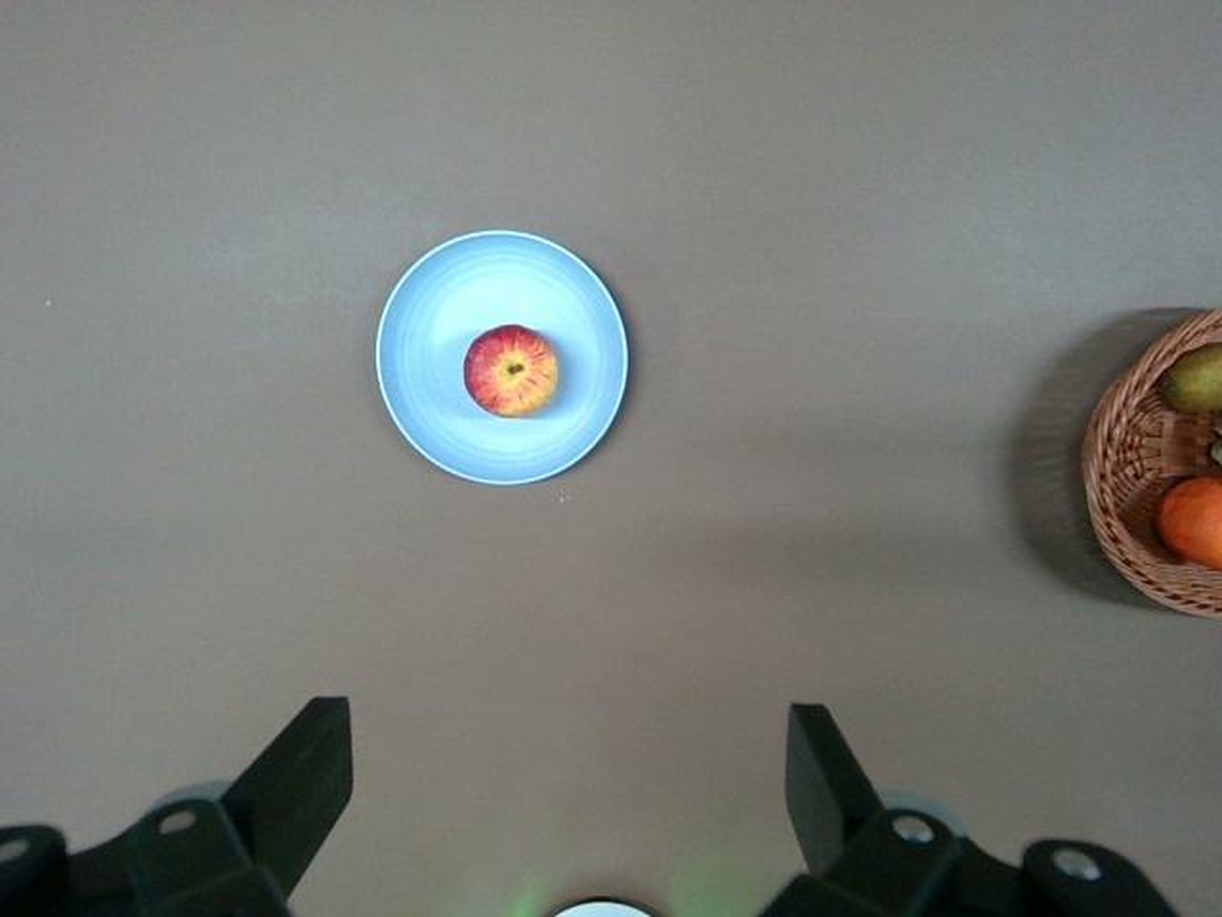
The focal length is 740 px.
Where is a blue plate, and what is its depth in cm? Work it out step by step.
Location: (482, 281)
Edge pixels: (502, 232), (502, 484)
Apparent size = 484 - 232 = 252 px
Physical size ~ 19.9 cm
Distance from the camera = focal length * physical size / apparent size = 740 * 19.9 / 252 = 58.4 cm
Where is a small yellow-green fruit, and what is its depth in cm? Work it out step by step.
Location: (1194, 377)
Edge pixels: (1191, 350), (1191, 413)
Apparent size = 413 - 350 = 63 px
Physical size ~ 4.7 cm
Distance from the camera = focal length * physical size / apparent size = 740 * 4.7 / 63 = 55.2 cm
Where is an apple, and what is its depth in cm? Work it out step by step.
Location: (510, 367)
Edge pixels: (464, 371), (558, 371)
Apparent size = 558 - 464 = 94 px
Physical size ~ 6.9 cm
Distance from the camera = focal length * physical size / apparent size = 740 * 6.9 / 94 = 54.3 cm
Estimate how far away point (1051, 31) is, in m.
0.557
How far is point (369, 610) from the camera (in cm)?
64.8
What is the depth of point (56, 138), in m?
0.584
